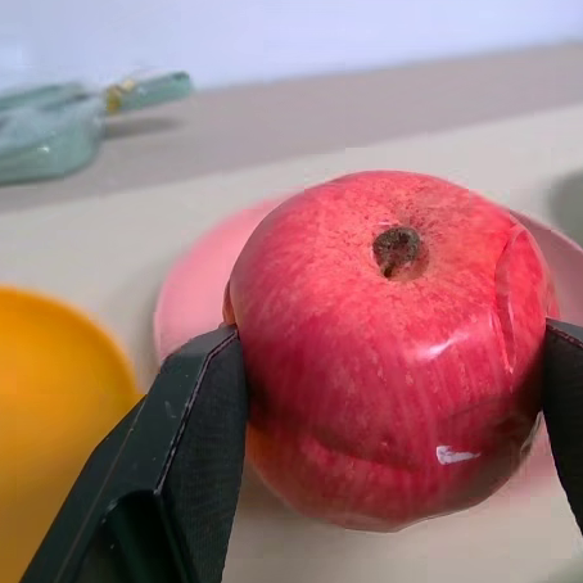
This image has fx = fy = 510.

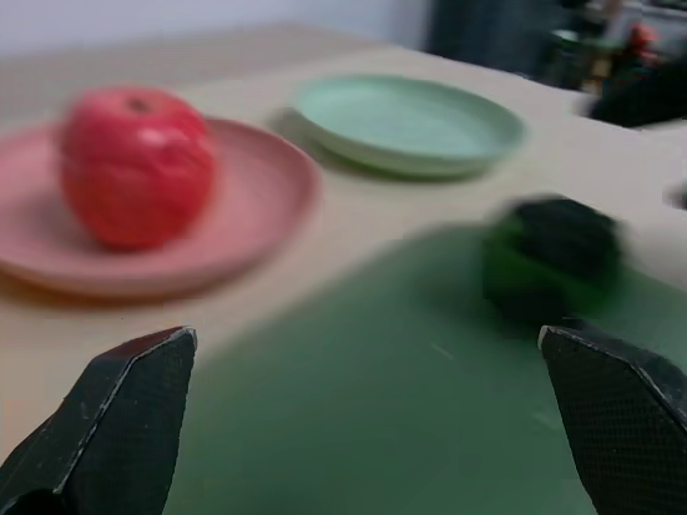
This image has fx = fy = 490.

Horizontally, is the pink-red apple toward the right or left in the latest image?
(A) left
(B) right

A

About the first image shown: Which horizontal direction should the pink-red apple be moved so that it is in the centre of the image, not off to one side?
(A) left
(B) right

A

